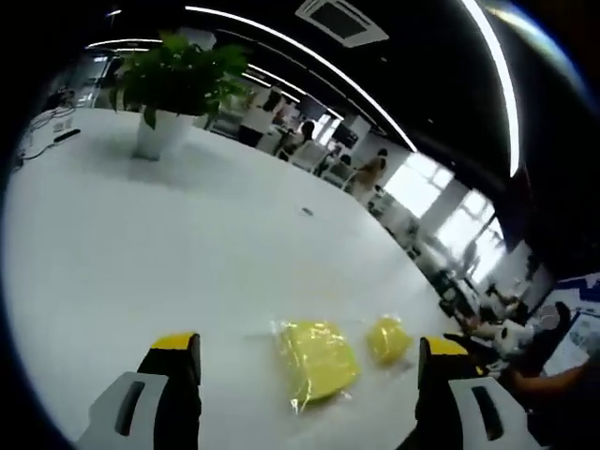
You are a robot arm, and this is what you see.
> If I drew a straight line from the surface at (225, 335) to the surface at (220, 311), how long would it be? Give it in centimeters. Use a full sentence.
Measured in 3D, the distance from the surface at (225, 335) to the surface at (220, 311) is 2.9 centimetres.
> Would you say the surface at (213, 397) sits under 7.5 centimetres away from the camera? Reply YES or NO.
NO.
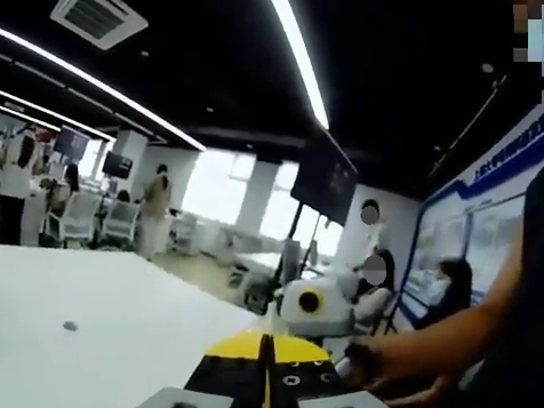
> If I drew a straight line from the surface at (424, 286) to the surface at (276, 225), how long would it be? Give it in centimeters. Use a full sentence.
Measured in 3D, the distance from the surface at (424, 286) to the surface at (276, 225) is 300.2 centimetres.
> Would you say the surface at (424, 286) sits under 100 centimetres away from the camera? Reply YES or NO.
NO.
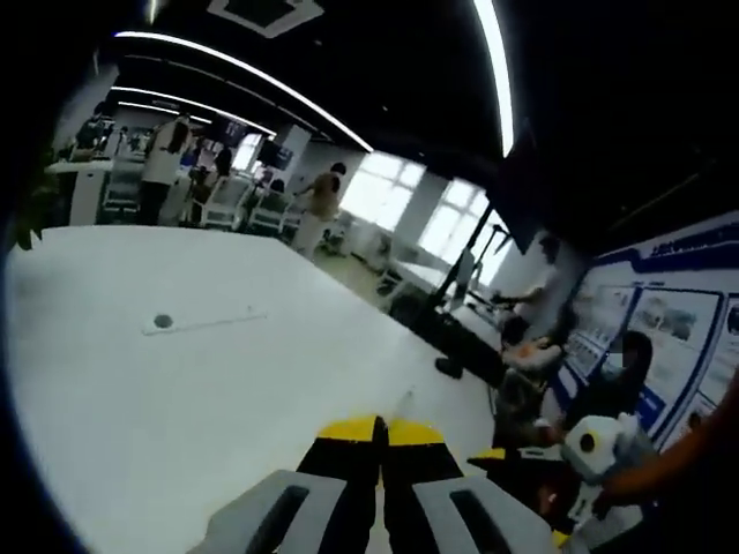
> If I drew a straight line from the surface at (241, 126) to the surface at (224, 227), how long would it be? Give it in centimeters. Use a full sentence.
Measured in 3D, the distance from the surface at (241, 126) to the surface at (224, 227) is 141.4 centimetres.
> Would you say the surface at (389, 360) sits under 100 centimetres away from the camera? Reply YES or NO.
YES.
